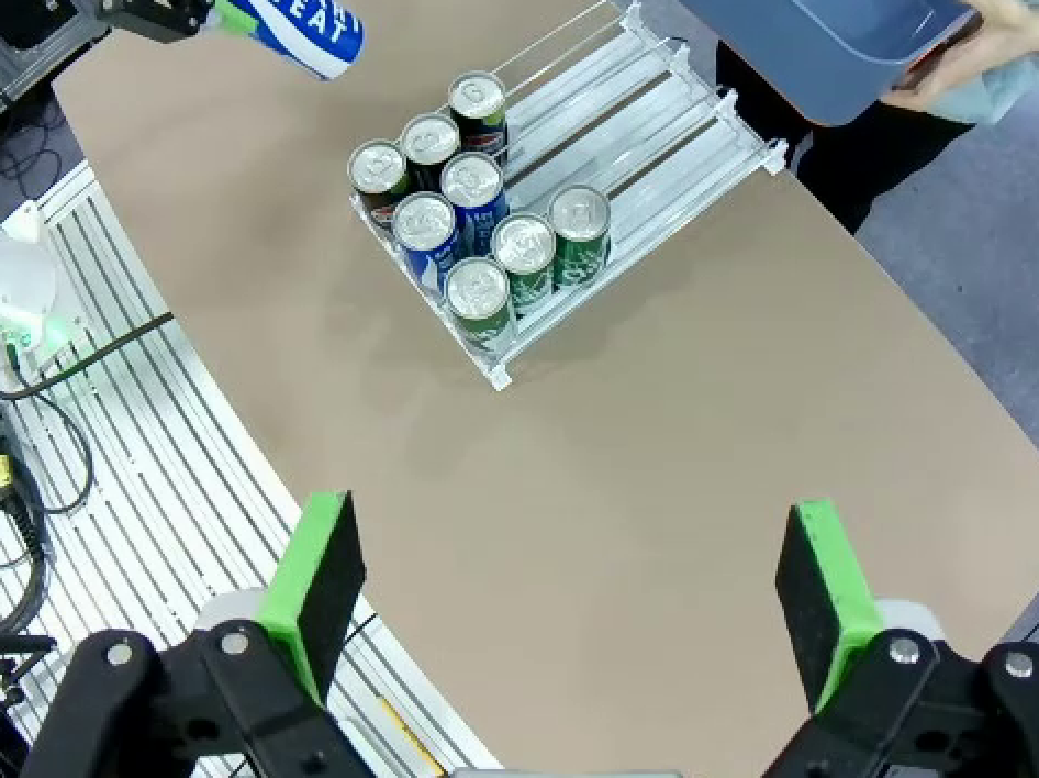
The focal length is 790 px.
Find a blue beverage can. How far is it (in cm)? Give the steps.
Location: (422, 220)
Edges: (404, 256), (457, 229)
Apparent size = √((457 - 404)² + (256 - 229)²) = 59 px
Physical size ≈ 5.0 cm
Distance from the camera = focal length × physical size / apparent size = 790 × 5.0 / 59 = 66.9 cm
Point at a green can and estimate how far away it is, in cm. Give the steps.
Location: (477, 286)
Edges: (447, 304), (510, 304)
Apparent size = 510 - 447 = 63 px
Physical size ≈ 5.0 cm
Distance from the camera = focal length × physical size / apparent size = 790 × 5.0 / 63 = 62.7 cm
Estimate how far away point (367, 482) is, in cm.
70.9
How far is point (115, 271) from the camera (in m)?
0.916
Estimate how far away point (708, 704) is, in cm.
64.3
